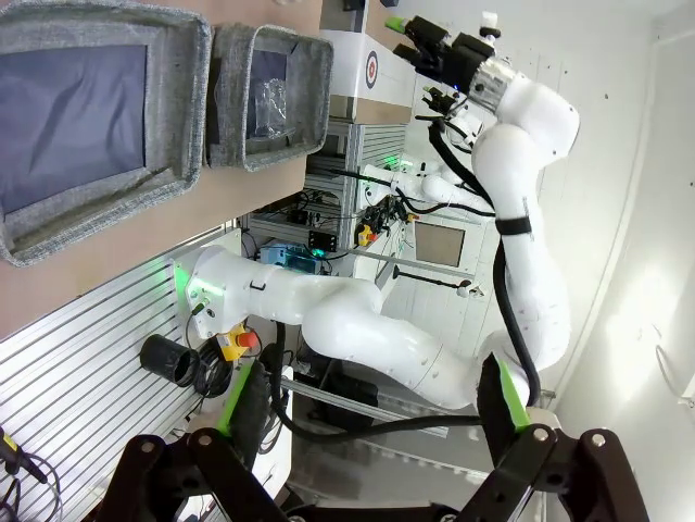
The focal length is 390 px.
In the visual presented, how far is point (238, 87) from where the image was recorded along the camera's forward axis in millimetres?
489

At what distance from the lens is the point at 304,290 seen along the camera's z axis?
0.766 m

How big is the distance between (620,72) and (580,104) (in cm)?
50.8

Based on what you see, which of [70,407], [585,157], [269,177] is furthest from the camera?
[585,157]

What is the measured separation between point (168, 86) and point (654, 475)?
252.1 cm

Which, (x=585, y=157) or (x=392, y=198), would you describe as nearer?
(x=392, y=198)

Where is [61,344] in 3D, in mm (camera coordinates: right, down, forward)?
(-471, 125, 506)

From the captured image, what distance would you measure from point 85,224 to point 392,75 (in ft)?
6.383

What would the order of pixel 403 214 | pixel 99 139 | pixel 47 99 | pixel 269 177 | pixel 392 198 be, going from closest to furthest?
1. pixel 47 99
2. pixel 99 139
3. pixel 269 177
4. pixel 392 198
5. pixel 403 214

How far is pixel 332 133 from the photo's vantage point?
5.850 ft

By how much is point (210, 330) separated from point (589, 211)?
324.0 cm

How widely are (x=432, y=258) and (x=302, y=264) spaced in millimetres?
899

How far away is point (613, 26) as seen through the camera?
2328 millimetres

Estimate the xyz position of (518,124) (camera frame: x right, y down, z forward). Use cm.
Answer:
(24.1, -20.6, 51.3)

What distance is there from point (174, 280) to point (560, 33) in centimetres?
338.1

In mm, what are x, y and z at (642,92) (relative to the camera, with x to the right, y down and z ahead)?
(2442, -1459, 2433)

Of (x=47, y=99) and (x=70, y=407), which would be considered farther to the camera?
(x=70, y=407)

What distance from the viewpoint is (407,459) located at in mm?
3039

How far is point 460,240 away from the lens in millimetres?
2559

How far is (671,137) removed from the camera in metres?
2.094

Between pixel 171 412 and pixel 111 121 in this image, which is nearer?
pixel 111 121

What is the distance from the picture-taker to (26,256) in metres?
0.254

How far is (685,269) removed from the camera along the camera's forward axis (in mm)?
1747
